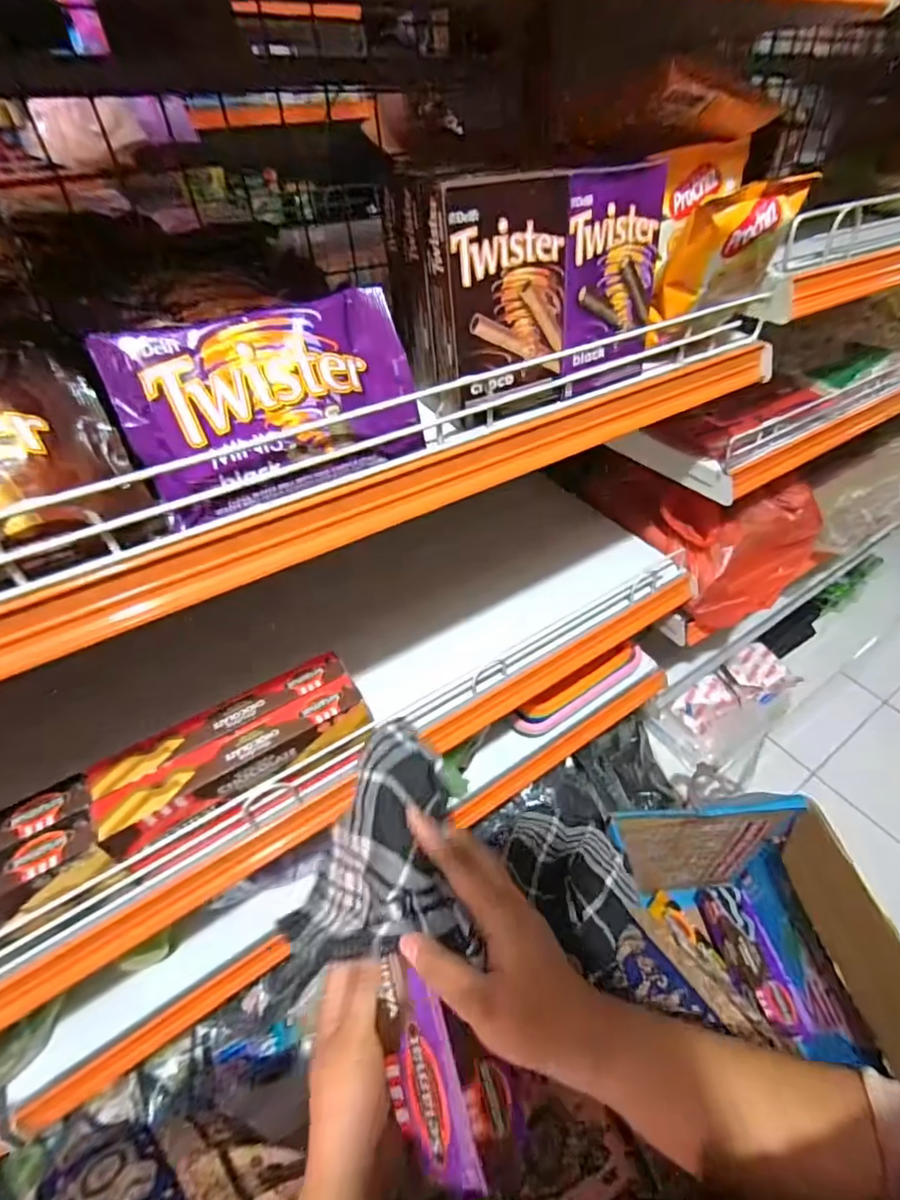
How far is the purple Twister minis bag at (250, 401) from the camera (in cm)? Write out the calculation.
Opposite edges: (123, 437), (400, 343)
Physical span ≈ 17.1 cm
Span in pixels = √((400 - 123)² + (437 - 343)²) = 293 px
Focal length ≈ 550 px
Depth = focal length · physical span / span in pixels = 550 · 17.1 / 293 = 32.1 cm
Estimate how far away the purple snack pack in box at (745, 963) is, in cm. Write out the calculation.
Opposite edges: (709, 888), (800, 1039)
Physical span ≈ 27.4 cm
Span in pixels = √((800 - 709)² + (1039 - 888)²) = 176 px
Depth = focal length · physical span / span in pixels = 550 · 27.4 / 176 = 85.6 cm
